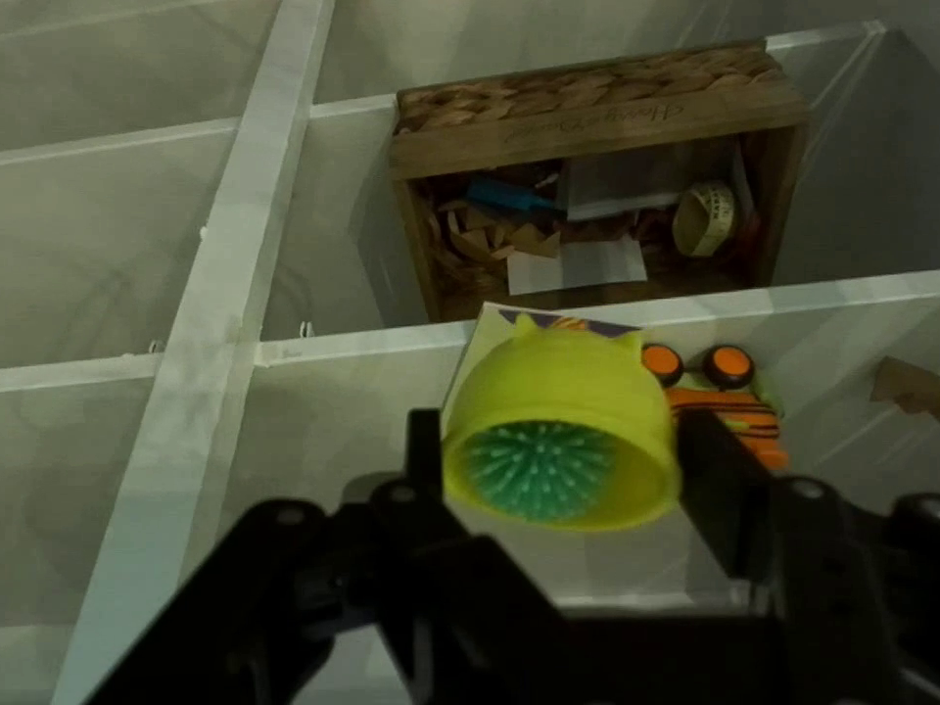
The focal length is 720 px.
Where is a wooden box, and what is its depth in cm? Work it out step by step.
Position in the image: (699, 94)
Edges: (399, 208), (801, 158)
Size in pixels = sqrt((801 - 399)^2 + (208 - 158)^2) = 405 px
Real size ≈ 29.6 cm
Distance from the camera = focal length * real size / size in pixels = 720 * 29.6 / 405 = 52.6 cm
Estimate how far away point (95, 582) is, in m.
0.338
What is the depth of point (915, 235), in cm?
56.0
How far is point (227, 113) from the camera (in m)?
0.963
